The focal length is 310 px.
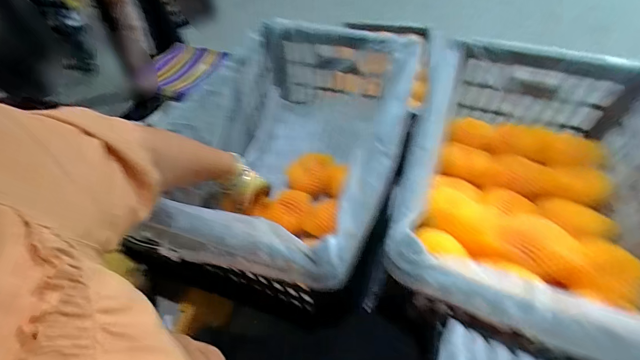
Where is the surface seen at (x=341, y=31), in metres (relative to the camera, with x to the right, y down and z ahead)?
(0.049, -0.345, 0.724)

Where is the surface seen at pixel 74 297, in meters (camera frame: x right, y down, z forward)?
(-0.154, 0.074, 0.195)

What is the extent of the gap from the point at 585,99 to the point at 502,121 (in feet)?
0.471

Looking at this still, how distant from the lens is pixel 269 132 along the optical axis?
87.8cm

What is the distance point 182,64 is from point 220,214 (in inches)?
41.56

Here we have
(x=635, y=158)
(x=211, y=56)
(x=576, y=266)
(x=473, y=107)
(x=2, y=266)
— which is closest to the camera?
(x=2, y=266)

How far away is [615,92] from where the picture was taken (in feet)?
1.873

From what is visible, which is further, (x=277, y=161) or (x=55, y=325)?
(x=277, y=161)

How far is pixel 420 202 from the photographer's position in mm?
377

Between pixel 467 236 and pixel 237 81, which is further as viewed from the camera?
pixel 237 81

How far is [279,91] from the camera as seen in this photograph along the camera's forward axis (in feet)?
2.736

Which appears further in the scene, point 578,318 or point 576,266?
point 576,266

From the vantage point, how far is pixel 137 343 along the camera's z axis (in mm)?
221

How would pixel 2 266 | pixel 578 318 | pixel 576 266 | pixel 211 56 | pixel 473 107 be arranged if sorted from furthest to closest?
pixel 211 56 > pixel 473 107 > pixel 576 266 > pixel 578 318 > pixel 2 266

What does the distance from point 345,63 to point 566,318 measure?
0.641 metres

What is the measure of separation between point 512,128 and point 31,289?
31.46 inches

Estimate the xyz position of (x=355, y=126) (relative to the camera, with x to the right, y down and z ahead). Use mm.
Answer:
(95, -140, 823)

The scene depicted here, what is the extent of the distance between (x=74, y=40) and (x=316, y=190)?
220.1 centimetres

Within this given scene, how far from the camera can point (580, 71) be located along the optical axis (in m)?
0.571

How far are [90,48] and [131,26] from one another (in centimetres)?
107.9

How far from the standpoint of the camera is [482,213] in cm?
46.4

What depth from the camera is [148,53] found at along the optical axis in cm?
110.1

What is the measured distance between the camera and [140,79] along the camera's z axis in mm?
1174
